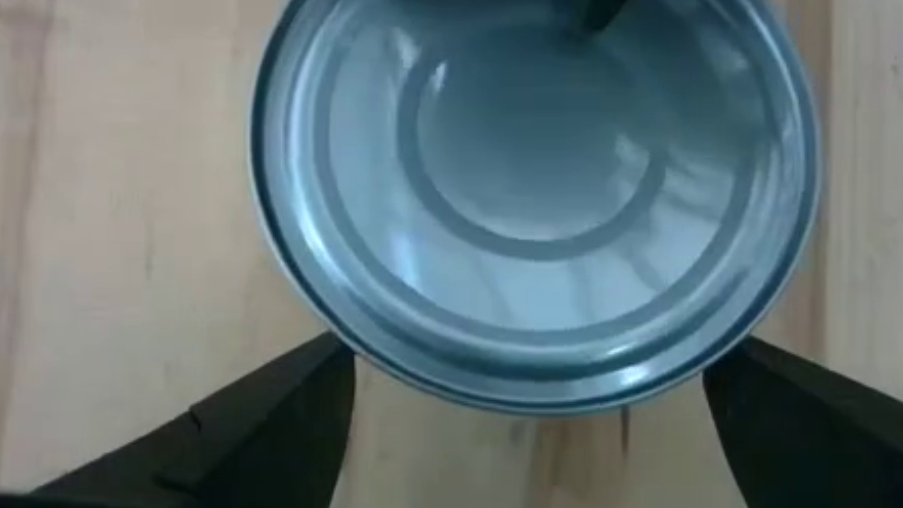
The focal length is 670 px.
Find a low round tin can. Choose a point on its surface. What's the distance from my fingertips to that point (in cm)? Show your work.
Where the fingertips would meet: at (536, 353), depth ~ 11.0 cm
Low round tin can: at (535, 183), depth ~ 10.3 cm
Ahead = object depth - fingertip depth = 10.3 - 11.0 = -0.7 cm
Right of the fingertips ~ -0.1 cm
Down from the fingertips ~ -2.7 cm
Distance = sqrt(ahead**2 + right**2 + down**2) = sqrt((-0.7)**2 + (-0.1)**2 + (-2.7)**2) = 2.8 cm
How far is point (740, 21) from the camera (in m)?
0.104
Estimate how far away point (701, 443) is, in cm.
13.8
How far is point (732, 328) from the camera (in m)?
0.097
